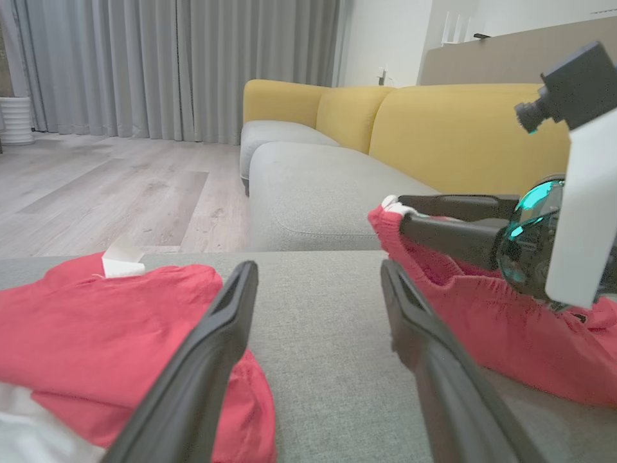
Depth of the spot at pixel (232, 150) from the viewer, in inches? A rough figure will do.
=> 123in
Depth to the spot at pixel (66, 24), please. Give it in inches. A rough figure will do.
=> 112in
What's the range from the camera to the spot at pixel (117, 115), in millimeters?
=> 3185mm
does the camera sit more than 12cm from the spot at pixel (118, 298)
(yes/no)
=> Yes
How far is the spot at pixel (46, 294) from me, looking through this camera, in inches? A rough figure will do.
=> 8in
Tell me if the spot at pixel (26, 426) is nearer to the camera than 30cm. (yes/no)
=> Yes
